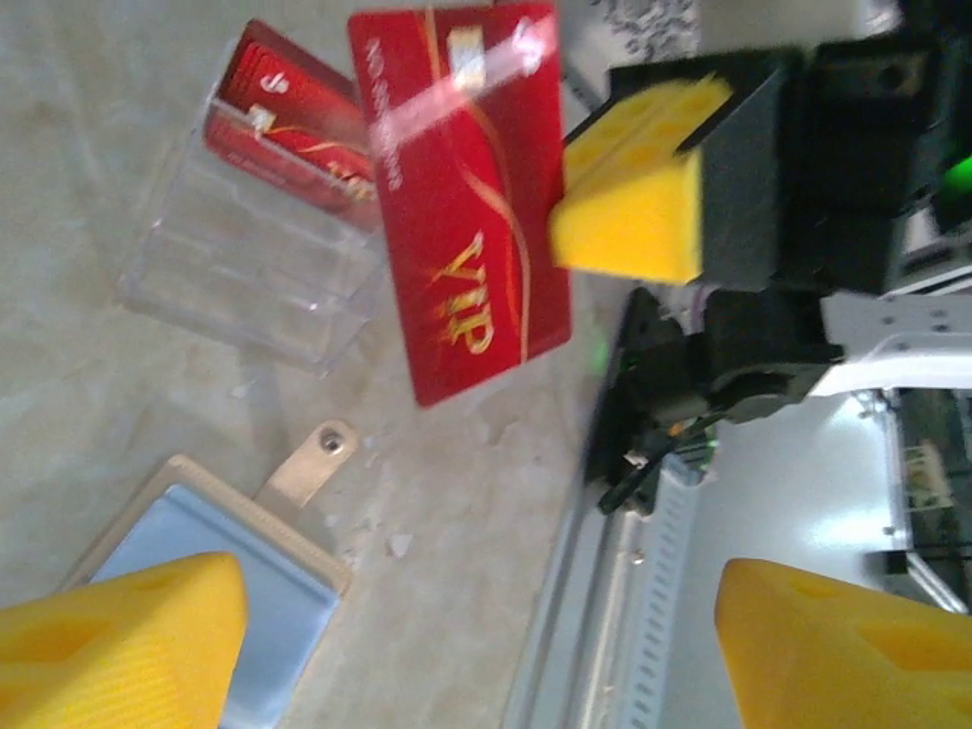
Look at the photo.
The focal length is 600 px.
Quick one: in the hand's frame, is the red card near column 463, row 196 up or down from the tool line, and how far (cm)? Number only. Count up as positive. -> 5
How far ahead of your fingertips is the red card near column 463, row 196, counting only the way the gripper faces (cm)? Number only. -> 7
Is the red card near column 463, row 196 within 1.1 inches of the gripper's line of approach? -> no
